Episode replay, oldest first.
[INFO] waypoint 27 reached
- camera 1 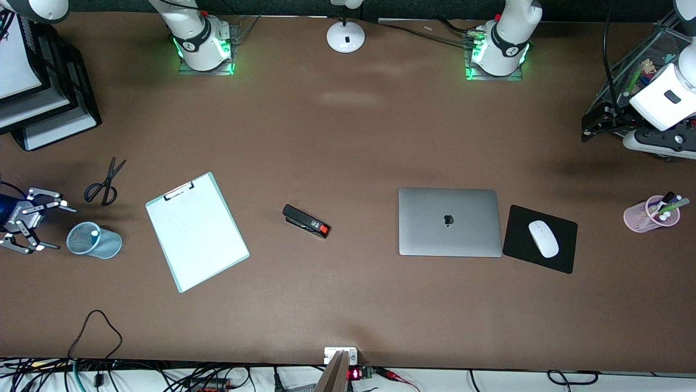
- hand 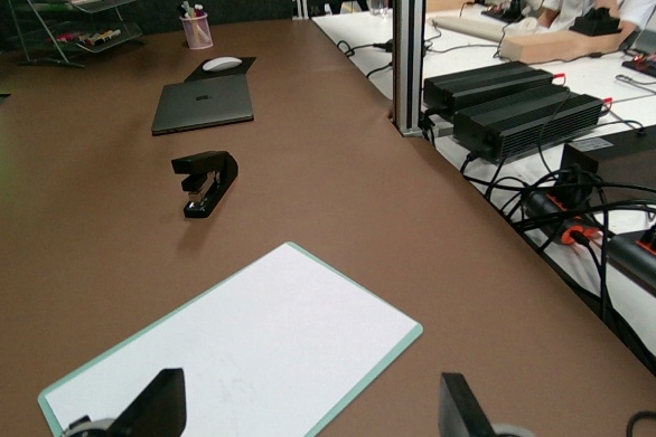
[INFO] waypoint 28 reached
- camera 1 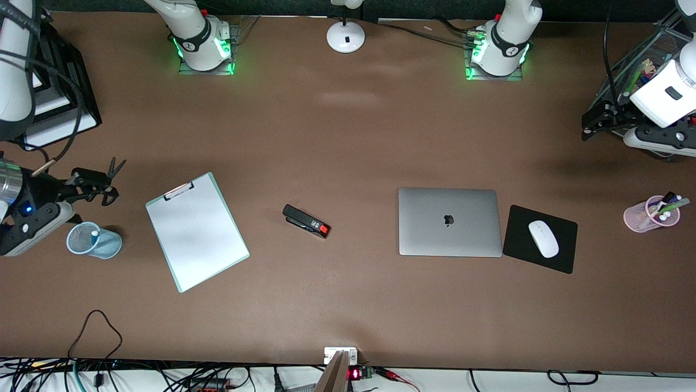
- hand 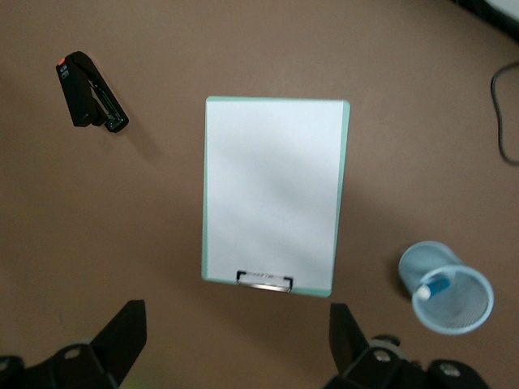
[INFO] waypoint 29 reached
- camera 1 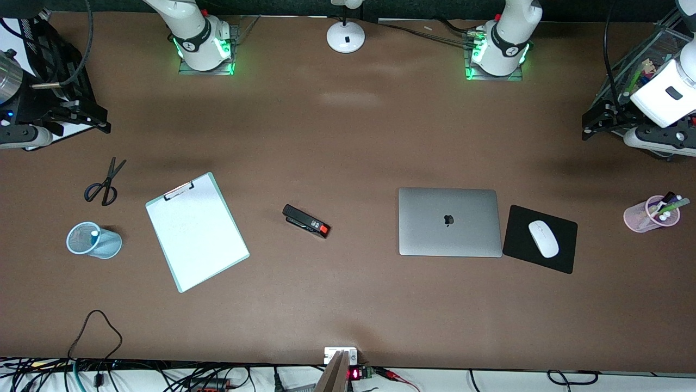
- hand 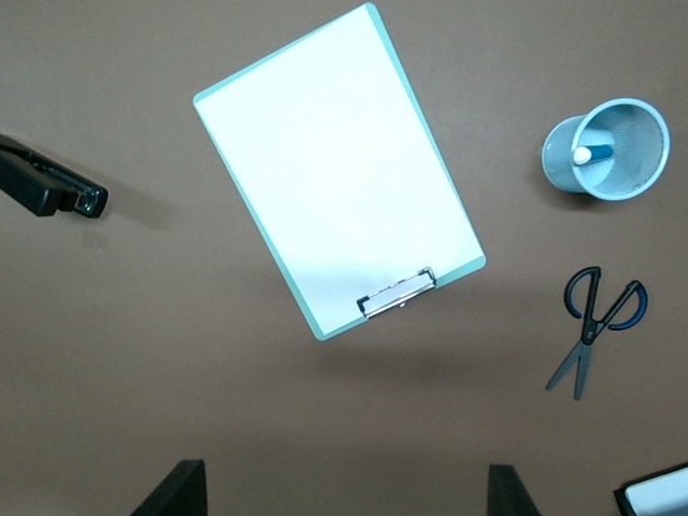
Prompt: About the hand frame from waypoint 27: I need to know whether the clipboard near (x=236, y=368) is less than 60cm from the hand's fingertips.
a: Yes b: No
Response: a

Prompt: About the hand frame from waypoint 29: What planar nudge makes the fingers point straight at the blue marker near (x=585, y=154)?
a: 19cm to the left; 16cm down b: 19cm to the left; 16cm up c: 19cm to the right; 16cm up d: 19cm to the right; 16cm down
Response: c

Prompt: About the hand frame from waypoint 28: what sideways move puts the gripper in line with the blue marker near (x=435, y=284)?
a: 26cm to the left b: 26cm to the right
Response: b

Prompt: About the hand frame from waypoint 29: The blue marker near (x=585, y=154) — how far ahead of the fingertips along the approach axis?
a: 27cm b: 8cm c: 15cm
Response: a

